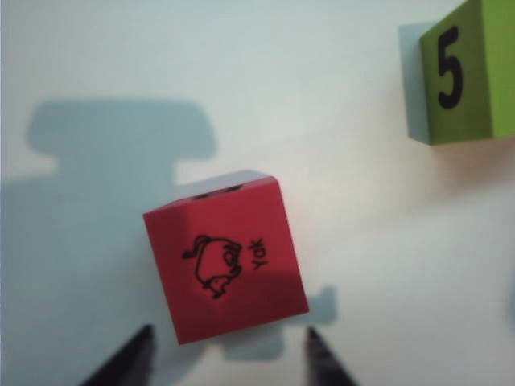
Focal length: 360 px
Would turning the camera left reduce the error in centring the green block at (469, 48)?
no

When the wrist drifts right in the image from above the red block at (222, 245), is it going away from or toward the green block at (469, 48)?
toward

